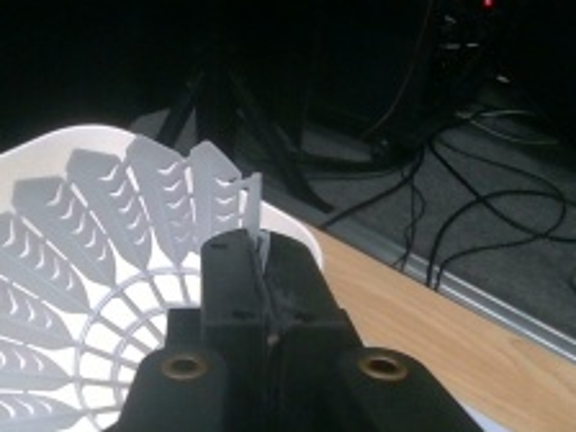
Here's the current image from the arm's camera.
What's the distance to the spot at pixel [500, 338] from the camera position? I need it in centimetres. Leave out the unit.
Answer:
44.2
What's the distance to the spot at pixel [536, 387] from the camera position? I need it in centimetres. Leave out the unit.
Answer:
41.0
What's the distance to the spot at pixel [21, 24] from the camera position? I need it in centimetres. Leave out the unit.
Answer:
111.3
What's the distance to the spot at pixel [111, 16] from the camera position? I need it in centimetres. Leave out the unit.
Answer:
128.6
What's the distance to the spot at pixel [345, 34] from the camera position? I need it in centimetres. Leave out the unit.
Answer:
143.3
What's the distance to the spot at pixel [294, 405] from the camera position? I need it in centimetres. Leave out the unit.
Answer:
8.0
